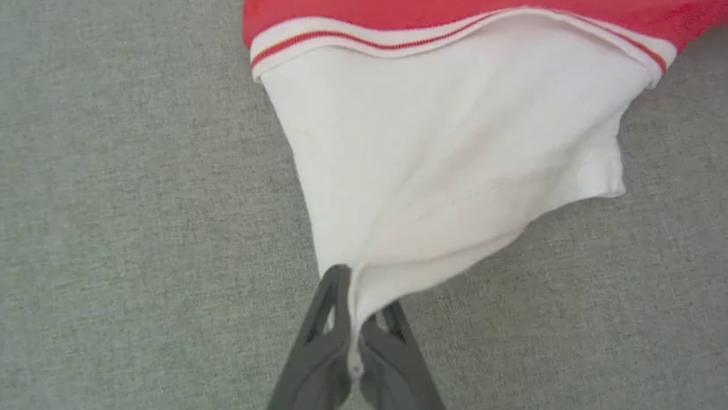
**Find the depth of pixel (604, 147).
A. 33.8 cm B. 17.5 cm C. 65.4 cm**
B

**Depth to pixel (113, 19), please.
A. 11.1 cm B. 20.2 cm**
B

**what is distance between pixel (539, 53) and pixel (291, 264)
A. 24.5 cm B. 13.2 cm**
B

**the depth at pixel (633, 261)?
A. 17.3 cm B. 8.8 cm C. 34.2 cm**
A

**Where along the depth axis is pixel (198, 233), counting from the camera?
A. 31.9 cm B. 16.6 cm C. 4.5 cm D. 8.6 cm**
B

